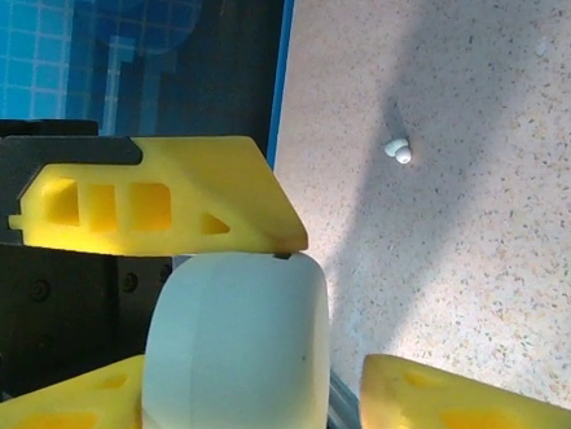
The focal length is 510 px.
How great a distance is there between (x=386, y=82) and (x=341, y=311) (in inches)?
8.60

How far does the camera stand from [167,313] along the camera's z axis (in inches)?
3.08

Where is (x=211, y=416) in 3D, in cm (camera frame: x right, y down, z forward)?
(-1.0, 2.8, 7.2)

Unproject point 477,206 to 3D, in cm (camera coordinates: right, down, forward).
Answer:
(12.2, -0.5, 32.9)

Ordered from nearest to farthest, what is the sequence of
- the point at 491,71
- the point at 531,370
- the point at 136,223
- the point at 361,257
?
the point at 136,223 < the point at 531,370 < the point at 491,71 < the point at 361,257

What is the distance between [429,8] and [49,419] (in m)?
0.40

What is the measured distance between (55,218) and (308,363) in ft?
0.23

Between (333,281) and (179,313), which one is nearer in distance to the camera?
(179,313)

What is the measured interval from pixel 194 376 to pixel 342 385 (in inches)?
17.26

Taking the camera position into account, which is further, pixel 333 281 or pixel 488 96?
pixel 333 281

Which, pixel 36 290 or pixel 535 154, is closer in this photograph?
pixel 36 290

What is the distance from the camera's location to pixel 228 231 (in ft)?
0.32

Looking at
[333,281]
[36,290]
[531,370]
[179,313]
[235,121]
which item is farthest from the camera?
[235,121]

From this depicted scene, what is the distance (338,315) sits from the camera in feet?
1.65

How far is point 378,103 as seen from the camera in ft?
1.50

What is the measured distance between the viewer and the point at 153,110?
28.92 inches

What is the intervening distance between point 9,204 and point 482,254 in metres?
0.28

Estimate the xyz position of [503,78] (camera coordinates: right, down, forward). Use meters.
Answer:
(0.134, -0.084, 0.315)

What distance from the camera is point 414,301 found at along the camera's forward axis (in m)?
0.39

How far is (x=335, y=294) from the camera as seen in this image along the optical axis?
0.51 m

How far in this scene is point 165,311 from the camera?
0.258 ft

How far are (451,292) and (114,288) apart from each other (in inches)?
9.95

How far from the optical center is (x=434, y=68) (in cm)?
38.2
